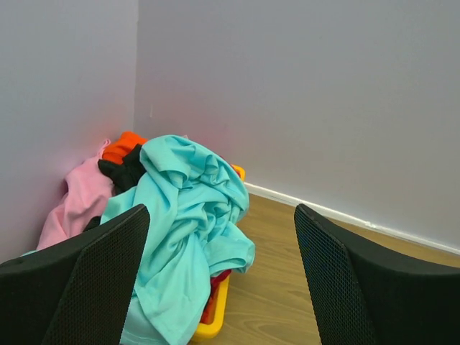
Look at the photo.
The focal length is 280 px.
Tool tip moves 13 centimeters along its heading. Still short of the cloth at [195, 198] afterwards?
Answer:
Yes
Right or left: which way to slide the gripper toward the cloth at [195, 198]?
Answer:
I'd say left.
